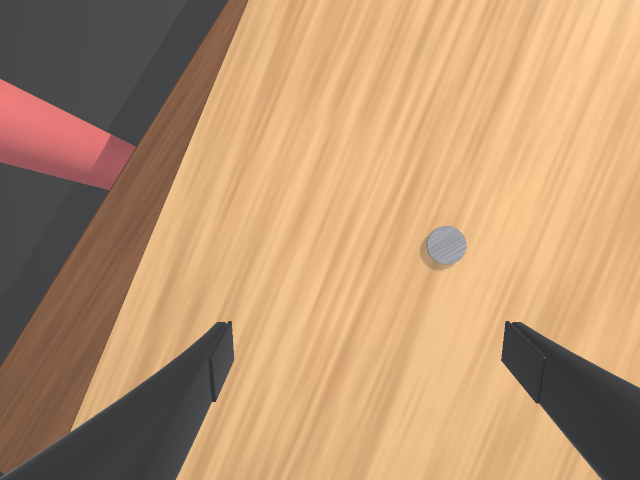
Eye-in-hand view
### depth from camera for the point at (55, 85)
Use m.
1.073 m

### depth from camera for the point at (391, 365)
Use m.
0.182 m

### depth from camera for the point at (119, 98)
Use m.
1.061 m

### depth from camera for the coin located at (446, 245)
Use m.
0.180 m

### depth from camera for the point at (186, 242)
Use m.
0.189 m

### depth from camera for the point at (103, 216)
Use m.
0.193 m

